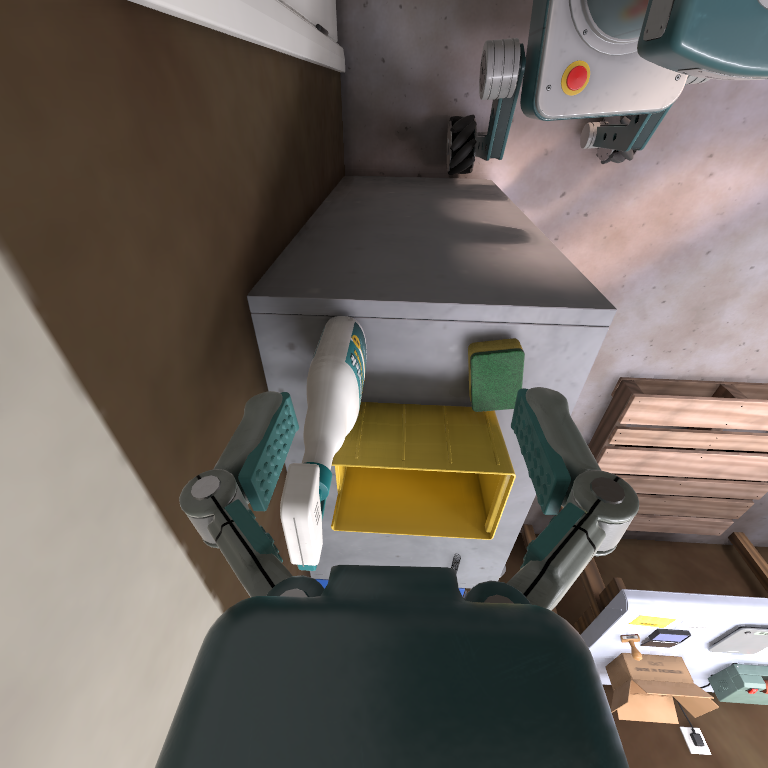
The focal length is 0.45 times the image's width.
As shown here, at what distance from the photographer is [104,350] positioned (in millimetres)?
243

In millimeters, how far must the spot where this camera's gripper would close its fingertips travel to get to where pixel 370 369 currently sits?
397

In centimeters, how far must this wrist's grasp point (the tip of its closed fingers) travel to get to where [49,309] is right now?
21.3

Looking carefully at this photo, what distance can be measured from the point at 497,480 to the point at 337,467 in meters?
0.228

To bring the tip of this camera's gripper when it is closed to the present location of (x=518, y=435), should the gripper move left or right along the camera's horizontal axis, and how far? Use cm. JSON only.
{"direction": "right", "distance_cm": 3.5}

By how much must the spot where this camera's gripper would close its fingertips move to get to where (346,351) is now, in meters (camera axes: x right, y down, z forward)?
(-0.047, -0.043, 0.282)

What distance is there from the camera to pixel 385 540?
789mm

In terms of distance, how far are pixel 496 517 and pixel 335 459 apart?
0.240 m

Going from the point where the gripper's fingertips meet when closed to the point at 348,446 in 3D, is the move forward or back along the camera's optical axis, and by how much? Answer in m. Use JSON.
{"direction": "forward", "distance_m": 0.356}

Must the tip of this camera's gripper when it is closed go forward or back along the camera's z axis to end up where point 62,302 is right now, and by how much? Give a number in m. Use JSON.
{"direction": "forward", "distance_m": 0.092}

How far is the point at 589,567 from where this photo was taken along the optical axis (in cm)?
154.5

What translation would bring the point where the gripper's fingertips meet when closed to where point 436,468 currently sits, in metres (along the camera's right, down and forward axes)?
(0.058, 0.095, 0.329)

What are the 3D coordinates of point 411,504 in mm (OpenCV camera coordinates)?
(43, 188, 577)

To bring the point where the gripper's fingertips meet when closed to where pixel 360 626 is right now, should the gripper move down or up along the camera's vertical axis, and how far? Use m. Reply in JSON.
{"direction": "down", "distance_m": 0.027}

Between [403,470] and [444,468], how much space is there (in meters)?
0.187

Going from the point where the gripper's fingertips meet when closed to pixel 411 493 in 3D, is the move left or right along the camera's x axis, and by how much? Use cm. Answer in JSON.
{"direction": "right", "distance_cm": 3.8}

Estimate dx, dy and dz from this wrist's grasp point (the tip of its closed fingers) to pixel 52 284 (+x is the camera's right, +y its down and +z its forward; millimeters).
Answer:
(-189, -62, 85)

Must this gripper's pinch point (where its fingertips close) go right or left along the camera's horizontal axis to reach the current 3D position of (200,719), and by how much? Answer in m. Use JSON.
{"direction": "left", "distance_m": 0.028}

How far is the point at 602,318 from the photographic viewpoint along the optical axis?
449 mm

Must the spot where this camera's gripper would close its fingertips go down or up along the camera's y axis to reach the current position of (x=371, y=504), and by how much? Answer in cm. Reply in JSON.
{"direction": "down", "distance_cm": 18.0}
